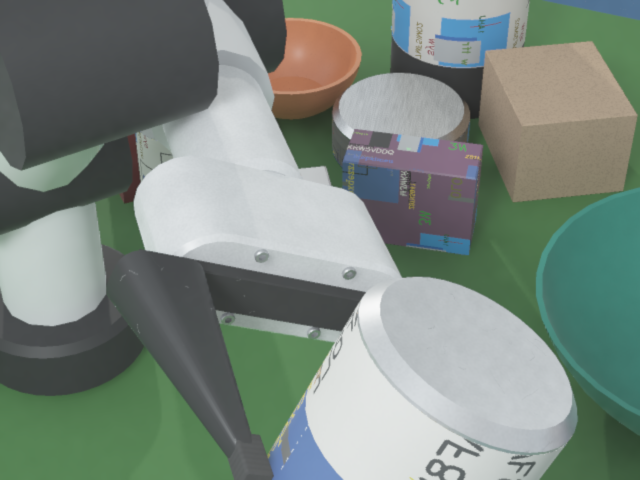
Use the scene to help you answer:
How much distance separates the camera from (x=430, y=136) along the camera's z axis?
2.504 ft

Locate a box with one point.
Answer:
(555,121)

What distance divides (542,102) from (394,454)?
0.465 meters

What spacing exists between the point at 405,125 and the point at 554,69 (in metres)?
0.098

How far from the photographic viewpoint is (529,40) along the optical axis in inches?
35.92

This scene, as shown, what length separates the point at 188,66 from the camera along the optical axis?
0.453m

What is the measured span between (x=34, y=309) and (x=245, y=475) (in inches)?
12.25

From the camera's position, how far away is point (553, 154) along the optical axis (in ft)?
2.464

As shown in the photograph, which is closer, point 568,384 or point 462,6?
point 568,384

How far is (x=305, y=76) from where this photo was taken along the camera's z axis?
0.869 metres

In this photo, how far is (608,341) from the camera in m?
0.669

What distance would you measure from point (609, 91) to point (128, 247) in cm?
29.8

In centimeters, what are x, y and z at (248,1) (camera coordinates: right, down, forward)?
(-3.1, -10.3, 55.0)

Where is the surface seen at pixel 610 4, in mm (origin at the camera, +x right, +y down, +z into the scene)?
(576, -467, 2534)

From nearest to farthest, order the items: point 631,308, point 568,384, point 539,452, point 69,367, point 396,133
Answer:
point 539,452 → point 568,384 → point 69,367 → point 631,308 → point 396,133

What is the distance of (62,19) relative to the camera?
0.431 meters

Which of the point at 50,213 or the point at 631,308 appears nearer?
the point at 50,213

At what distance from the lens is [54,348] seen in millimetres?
629
